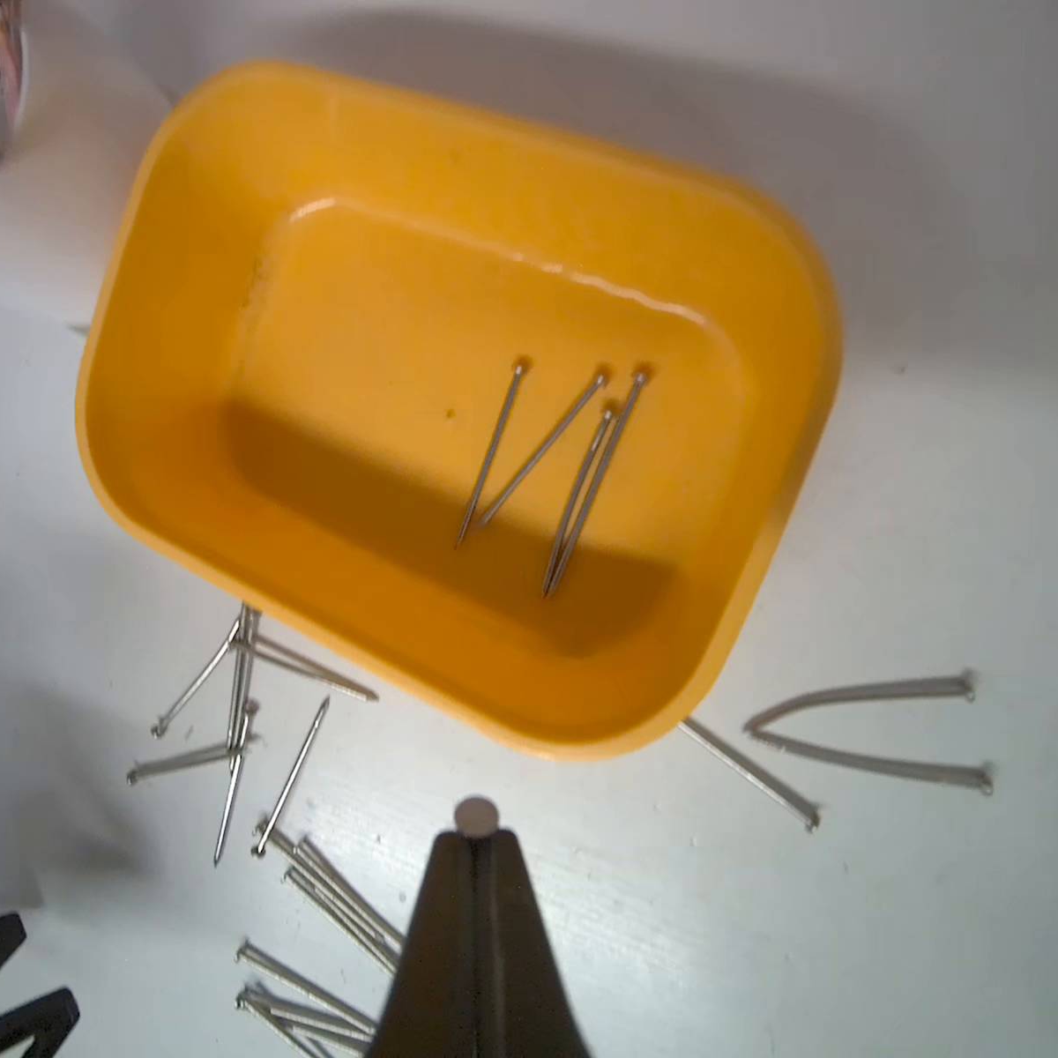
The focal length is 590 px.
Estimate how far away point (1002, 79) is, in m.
0.202
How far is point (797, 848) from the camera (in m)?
0.218
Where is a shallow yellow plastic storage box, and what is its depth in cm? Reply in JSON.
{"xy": [368, 240], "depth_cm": 25.9}
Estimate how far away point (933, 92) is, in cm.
20.7
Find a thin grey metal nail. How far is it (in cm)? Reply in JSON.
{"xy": [520, 365], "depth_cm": 24.2}
